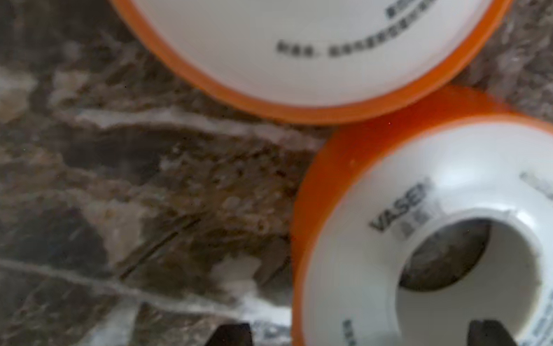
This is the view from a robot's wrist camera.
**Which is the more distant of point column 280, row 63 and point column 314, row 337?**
Point column 314, row 337.

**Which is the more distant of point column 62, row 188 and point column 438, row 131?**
Point column 62, row 188.

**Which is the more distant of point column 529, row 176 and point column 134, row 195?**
Point column 134, row 195.

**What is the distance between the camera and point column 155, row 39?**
The depth is 7.4 centimetres.

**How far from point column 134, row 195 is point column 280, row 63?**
It comes to 5.0 centimetres.

